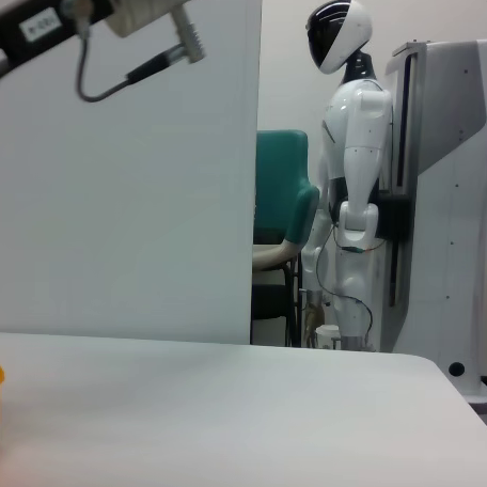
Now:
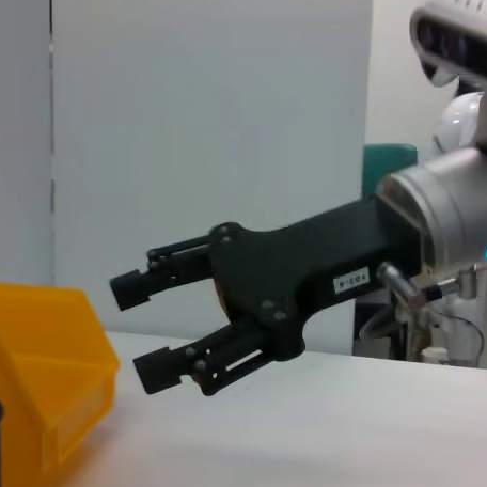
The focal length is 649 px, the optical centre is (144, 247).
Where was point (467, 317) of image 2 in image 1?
[356, 296]
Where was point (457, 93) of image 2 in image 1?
[344, 80]
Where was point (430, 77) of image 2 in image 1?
[318, 64]
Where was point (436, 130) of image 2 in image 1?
[325, 116]
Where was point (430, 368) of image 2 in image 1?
[326, 355]
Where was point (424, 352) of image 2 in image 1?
[317, 330]
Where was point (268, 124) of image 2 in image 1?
[161, 110]
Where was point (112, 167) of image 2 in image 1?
out of view
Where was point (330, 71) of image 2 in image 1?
[221, 55]
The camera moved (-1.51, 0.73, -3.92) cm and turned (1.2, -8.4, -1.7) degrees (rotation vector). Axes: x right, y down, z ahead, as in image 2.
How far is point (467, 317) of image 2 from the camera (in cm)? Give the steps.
Match in image 1: (356, 296)
Lens distortion: small
Corrected for the turn = (356, 296) rotated by (-1.2, 8.4, 1.7) degrees = (466, 321)
Parallax in y = 321 - 317 = 4 px, too small to triangulate
Depth by eye ≈ 185.4 cm
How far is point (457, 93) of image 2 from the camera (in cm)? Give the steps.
Match in image 1: (344, 80)
Lens distortion: small
Corrected for the turn = (344, 80) rotated by (-1.2, 8.4, 1.7) degrees = (458, 93)
Parallax in x = 458 - 457 = 1 px, too small to triangulate
Depth by eye ≈ 198.5 cm
